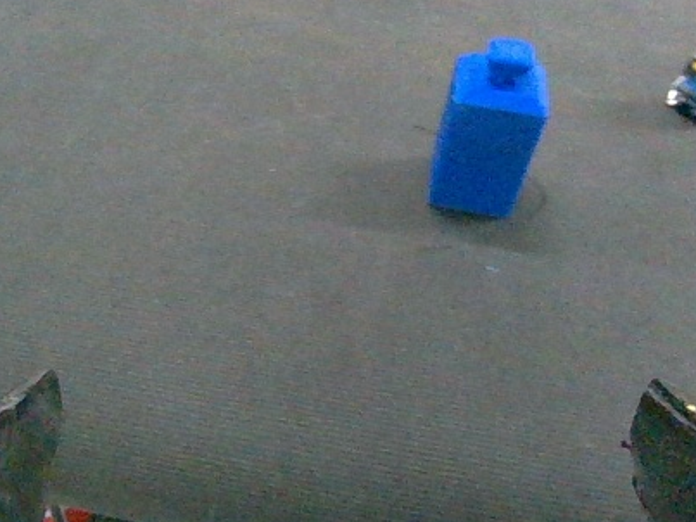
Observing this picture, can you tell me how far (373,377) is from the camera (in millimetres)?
315

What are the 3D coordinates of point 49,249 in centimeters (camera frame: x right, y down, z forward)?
(-15.3, -0.6, 34.6)

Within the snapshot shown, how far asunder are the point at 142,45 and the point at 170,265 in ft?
0.730

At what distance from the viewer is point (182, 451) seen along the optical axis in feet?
0.944

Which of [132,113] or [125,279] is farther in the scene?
[132,113]

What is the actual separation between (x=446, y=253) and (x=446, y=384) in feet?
0.266

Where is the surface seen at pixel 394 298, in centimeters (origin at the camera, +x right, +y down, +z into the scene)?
(2.2, 1.8, 34.7)

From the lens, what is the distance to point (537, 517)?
0.939 feet

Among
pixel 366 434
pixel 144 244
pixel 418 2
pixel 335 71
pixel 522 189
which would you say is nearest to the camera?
pixel 366 434

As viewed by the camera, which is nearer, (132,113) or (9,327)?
(9,327)

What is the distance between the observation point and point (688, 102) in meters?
0.478

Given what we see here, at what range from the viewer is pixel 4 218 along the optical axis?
358 millimetres

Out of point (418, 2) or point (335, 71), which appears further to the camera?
point (418, 2)

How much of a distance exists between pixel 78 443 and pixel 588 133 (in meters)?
0.354

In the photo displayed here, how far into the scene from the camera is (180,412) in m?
0.296

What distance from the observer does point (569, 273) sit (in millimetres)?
370

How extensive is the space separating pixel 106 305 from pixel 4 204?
9.6 cm

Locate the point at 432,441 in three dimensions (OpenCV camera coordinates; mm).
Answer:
(35, 76, 299)

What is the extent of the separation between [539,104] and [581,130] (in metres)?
0.128

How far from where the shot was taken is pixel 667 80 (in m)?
0.514

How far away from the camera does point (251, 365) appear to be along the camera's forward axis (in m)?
0.313

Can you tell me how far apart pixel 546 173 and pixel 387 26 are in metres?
0.193

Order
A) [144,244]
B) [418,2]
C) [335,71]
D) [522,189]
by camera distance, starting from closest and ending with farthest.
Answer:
1. [144,244]
2. [522,189]
3. [335,71]
4. [418,2]
